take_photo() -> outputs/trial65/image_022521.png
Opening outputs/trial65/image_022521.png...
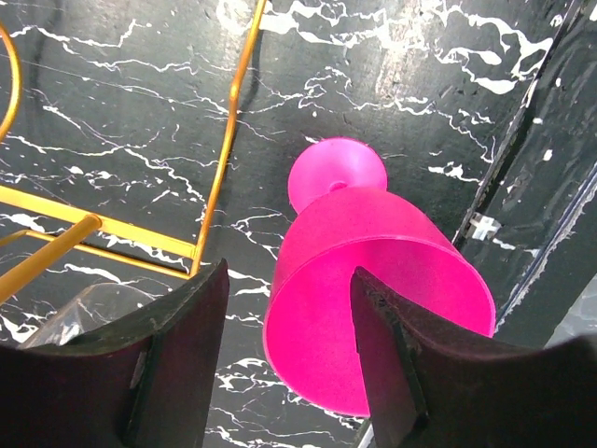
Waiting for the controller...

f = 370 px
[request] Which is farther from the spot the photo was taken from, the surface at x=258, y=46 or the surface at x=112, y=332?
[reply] The surface at x=258, y=46
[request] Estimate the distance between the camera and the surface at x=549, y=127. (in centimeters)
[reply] Roughly 25.9cm
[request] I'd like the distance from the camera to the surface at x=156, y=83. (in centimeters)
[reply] Roughly 24.9cm
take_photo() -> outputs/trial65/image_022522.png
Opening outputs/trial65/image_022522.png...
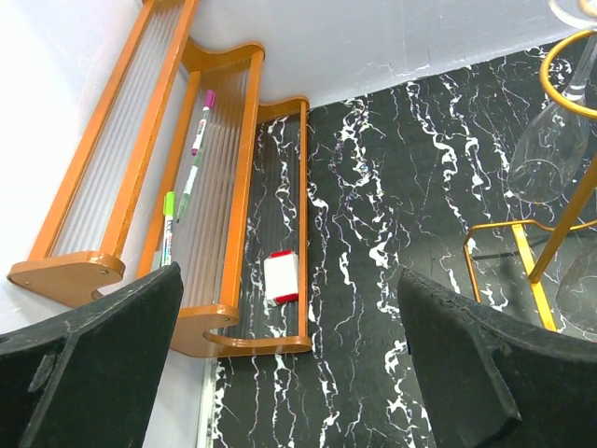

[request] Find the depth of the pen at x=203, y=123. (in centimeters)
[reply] Roughly 57.5cm
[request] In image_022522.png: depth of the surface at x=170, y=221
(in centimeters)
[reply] Roughly 48.3cm
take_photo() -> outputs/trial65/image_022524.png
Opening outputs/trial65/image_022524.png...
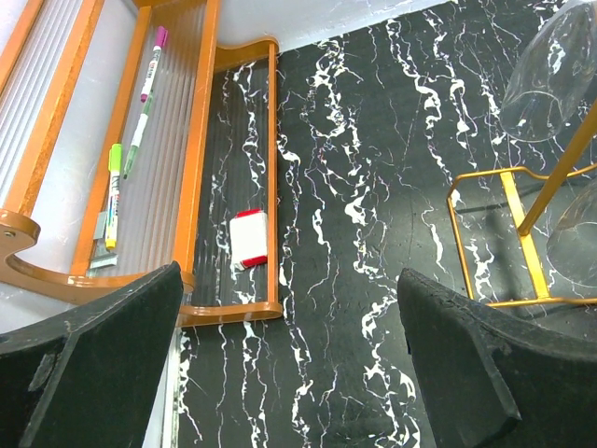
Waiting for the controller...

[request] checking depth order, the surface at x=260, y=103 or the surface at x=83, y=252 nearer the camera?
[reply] The surface at x=83, y=252
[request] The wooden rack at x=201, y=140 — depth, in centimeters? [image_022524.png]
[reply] Roughly 40.3cm
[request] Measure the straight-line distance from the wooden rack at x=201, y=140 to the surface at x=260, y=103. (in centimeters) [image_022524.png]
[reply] Roughly 24.7cm
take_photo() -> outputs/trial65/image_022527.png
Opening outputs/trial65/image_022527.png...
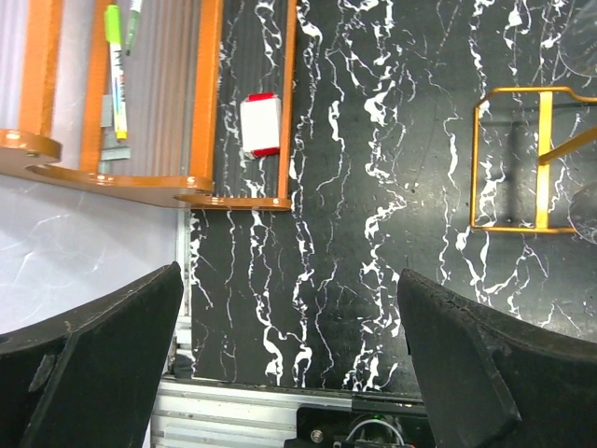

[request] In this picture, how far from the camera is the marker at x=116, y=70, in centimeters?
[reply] Roughly 36.3cm
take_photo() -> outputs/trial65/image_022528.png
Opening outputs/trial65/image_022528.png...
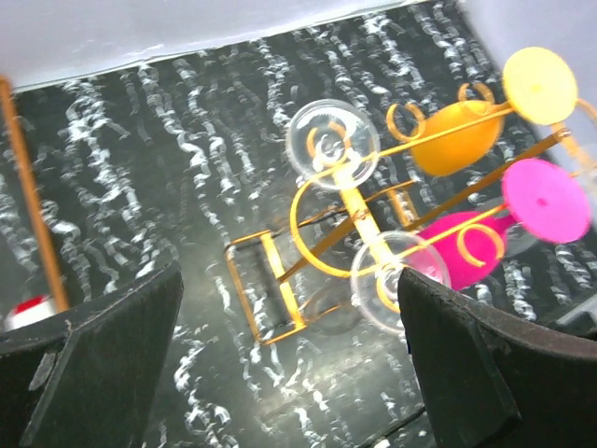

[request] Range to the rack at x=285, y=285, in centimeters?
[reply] Roughly 52.6cm
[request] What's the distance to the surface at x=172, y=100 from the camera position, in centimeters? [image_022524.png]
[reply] Roughly 46.7cm
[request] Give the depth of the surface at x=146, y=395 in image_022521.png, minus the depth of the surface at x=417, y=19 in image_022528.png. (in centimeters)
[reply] -73.1cm
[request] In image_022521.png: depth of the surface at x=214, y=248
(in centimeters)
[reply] Roughly 30.5cm
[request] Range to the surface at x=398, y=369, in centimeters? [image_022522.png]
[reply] Roughly 45.5cm
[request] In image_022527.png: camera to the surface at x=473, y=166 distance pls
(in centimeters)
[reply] Roughly 42.9cm
